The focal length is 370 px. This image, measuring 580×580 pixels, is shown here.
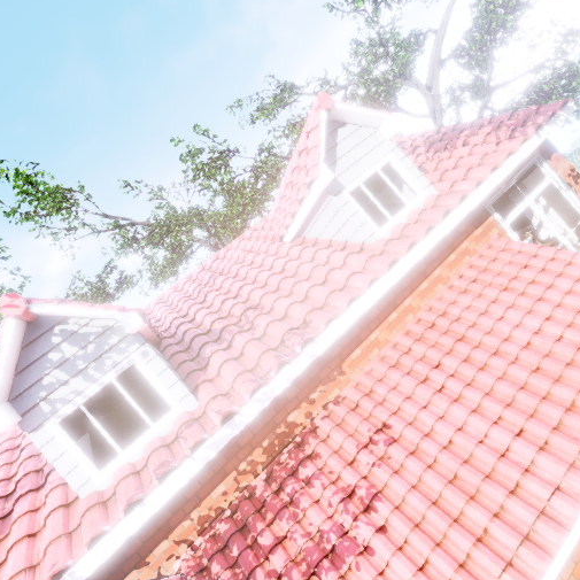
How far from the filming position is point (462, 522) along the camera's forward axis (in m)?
4.11

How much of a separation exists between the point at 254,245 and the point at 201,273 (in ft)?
5.53

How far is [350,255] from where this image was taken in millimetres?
6825

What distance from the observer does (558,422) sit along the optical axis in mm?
4530

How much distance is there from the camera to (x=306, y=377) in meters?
5.92

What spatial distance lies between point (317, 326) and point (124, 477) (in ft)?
11.0

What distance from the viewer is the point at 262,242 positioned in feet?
31.7

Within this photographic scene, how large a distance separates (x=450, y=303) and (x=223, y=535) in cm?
520

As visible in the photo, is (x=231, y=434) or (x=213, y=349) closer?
(x=231, y=434)

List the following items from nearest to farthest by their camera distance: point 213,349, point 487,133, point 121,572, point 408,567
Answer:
point 408,567 < point 121,572 < point 213,349 < point 487,133

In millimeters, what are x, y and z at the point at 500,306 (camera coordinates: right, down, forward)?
(3492, 280, 6121)

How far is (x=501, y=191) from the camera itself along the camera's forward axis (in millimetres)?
7895

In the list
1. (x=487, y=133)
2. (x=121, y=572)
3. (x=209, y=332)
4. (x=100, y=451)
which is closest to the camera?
(x=121, y=572)

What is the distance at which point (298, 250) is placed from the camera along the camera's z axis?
8.14 m

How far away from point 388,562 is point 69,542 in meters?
3.83

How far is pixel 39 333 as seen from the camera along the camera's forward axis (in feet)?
17.0

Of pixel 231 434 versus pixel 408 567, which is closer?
pixel 408 567

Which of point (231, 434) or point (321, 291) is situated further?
point (321, 291)

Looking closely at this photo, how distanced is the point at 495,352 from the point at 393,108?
14419 millimetres

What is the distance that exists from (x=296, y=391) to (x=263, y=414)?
0.64 meters

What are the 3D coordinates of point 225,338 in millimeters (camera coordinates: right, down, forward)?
(-1164, 883, 6598)

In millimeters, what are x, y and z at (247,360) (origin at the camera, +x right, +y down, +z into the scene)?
(-677, 1124, 5793)

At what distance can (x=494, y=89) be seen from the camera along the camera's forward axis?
12.3 metres
